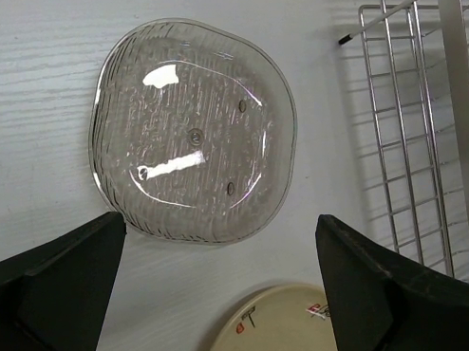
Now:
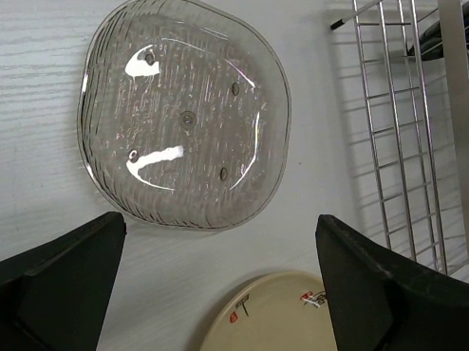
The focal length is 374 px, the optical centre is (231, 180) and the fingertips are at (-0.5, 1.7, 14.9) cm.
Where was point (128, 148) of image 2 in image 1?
[138, 165]
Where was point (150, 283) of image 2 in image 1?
[158, 294]
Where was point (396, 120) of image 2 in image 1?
[403, 134]
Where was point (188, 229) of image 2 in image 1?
[194, 243]
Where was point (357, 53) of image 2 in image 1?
[365, 67]
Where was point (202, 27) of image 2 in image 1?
[209, 48]
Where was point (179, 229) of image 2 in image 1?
[186, 243]
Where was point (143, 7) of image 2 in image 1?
[152, 31]
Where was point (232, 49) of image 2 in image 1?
[238, 68]
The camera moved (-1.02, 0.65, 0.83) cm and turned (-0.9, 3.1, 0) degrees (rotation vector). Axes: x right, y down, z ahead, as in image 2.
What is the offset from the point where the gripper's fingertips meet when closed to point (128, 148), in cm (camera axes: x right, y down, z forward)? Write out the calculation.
Match in image 1: (138, 165)
Lens distortion: small
Without the rotation = (138, 165) rotated by (0.9, -3.1, 0) degrees = (116, 159)
Disparity in x = 116 - 128 = -12 px
Pixels from centre = 116 - 231 = -115 px
Depth = (focal length * move right - pixels from centre * move ahead) / disparity = (374 * (-1.02) - (-115) * 0.83) / (-12) = (-381.48 - (-95.45)) / (-12) = -286.03 / (-12) = 23.8 cm
Right of the camera = (x - centre x) * depth / focal length = (128 - 231) * 23.8 / 374 = -6.6 cm
Down from the camera = (y - centre y) * depth / focal length = (148 - 180) * 23.8 / 374 = -2.0 cm
From the fingertips = (right, down, depth) - fingertips = (-6.6, -2.0, 23.8) - (-0.5, 1.7, 14.9) = (-6.1, -3.7, 8.9) cm
If I closed now, would that point be between the fingertips? no
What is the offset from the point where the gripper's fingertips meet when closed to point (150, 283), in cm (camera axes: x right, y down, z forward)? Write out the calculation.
Match in image 1: (158, 294)
Lens distortion: small
Without the rotation = (158, 294) rotated by (0.9, -3.1, 0) degrees = (137, 289)
Disparity in x = 137 - 150 = -13 px
Pixels from centre = 137 - 231 = -94 px
Depth = (focal length * move right - pixels from centre * move ahead) / disparity = (374 * (-1.02) - (-94) * 0.83) / (-13) = (-381.48 - (-78.02)) / (-13) = -303.46 / (-13) = 23.3 cm
Right of the camera = (x - centre x) * depth / focal length = (150 - 231) * 23.3 / 374 = -5.0 cm
Down from the camera = (y - centre y) * depth / focal length = (283 - 180) * 23.3 / 374 = 6.4 cm
From the fingertips = (right, down, depth) - fingertips = (-5.0, 6.4, 23.3) - (-0.5, 1.7, 14.9) = (-4.5, 4.7, 8.4) cm
If I closed now, would that point be between the fingertips? no
